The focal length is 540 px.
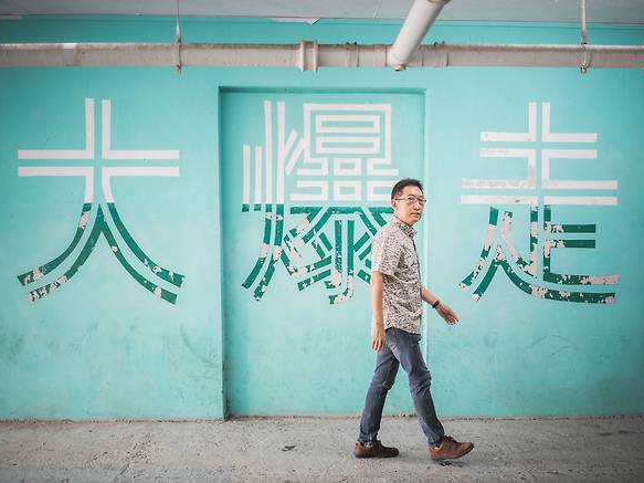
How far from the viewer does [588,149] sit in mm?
4260

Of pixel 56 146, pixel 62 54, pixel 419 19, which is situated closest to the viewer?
pixel 419 19

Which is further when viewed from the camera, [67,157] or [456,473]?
[67,157]

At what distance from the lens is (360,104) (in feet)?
14.0

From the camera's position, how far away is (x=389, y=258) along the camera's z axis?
3330 mm

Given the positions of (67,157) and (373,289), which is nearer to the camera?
(373,289)

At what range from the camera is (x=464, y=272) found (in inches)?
168

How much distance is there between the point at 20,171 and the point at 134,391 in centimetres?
191

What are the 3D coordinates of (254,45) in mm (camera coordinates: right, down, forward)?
(-391, -1134, 3140)

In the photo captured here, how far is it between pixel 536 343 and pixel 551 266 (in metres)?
0.62

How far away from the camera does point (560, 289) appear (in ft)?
14.1

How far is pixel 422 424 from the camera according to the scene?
3.44 metres

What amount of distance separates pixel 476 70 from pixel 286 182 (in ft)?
5.62

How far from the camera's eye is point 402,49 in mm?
2942

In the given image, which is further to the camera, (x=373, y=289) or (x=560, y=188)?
(x=560, y=188)

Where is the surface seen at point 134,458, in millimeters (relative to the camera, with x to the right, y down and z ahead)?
(-1248, 1438, 3597)

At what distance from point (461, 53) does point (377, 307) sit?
158 centimetres

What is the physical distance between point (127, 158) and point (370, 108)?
192 cm

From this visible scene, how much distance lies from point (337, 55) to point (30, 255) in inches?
111

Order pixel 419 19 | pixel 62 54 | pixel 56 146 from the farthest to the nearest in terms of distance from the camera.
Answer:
pixel 56 146, pixel 62 54, pixel 419 19

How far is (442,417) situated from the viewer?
14.1 ft

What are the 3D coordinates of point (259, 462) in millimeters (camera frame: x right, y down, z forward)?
(-409, 1437, 3521)

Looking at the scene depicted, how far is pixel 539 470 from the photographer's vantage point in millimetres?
3394
